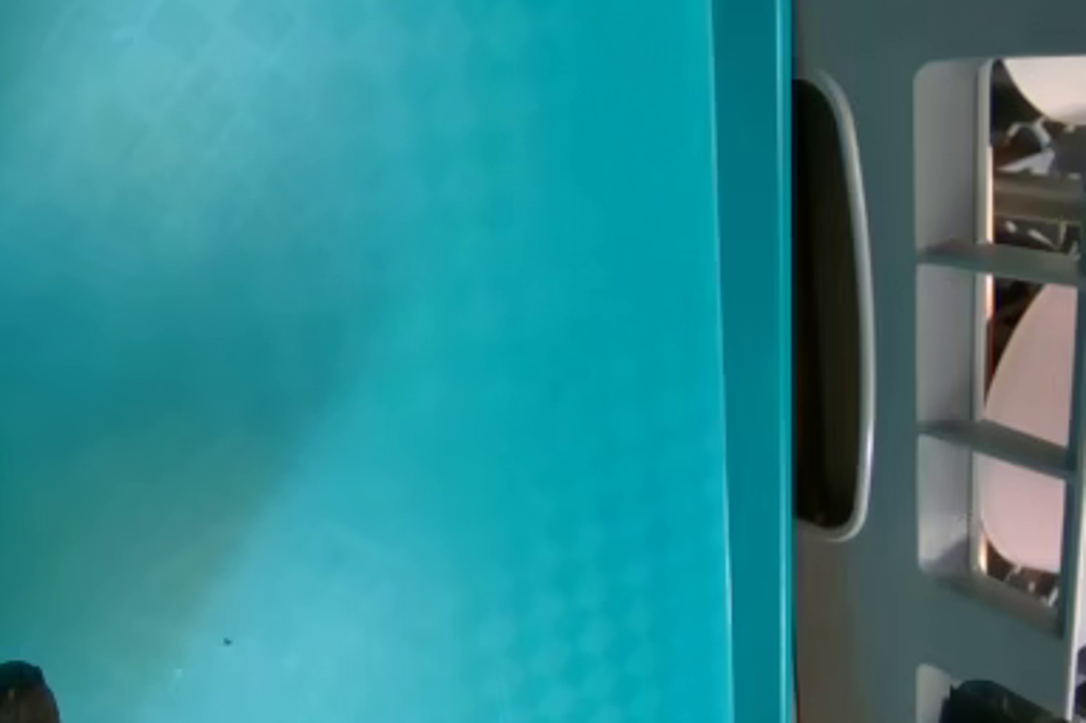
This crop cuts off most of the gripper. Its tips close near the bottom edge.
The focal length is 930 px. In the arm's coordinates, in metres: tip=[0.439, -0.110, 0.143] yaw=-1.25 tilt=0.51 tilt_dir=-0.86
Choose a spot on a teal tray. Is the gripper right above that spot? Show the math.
Teal tray: at (191, 304)
Spot straight below the gripper: (212, 381)
Gap right in the image ~ -0.003 m
Gap up in the image ~ 0.019 m
Image right, in the arm's axes = (cos(yaw), sin(yaw)) = (cos(-1.25), sin(-1.25)) = (0.315, -0.949)
Image up, in the arm's axes = (-sin(yaw), cos(yaw)) = (0.949, 0.315)
Move = gap right * image right + gap up * image up = -0.003 * (0.315, -0.949) + 0.019 * (0.949, 0.315) = (0.017, 0.009) m
New position = tip + move = (0.439, -0.110) + (0.017, 0.009) = (0.456, -0.101) m
Length of the move = sqrt(0.017**2 + 0.009**2) = 0.019 m
Lined up (within 0.02 m)? 0.019 < 0.02, so yes
